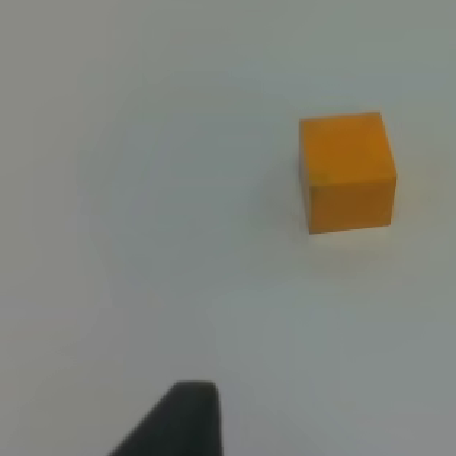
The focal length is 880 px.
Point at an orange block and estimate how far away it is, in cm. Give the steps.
Location: (347, 163)
Edge pixels: (342, 116), (354, 228)
Span in the image = √((354 - 342)² + (228 - 116)²) = 113 px
Physical span ≈ 5.3 cm
Distance from the camera = focal length · physical span / span in the image = 880 · 5.3 / 113 = 41.3 cm
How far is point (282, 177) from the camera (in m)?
0.44
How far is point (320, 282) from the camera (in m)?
0.41
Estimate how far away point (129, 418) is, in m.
0.36
